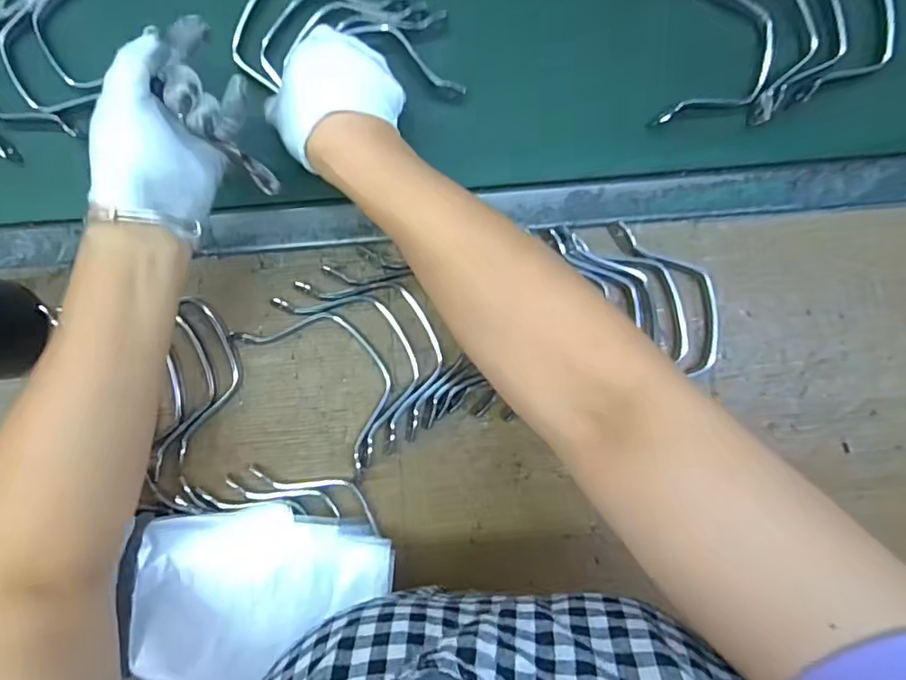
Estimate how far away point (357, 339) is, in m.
0.412
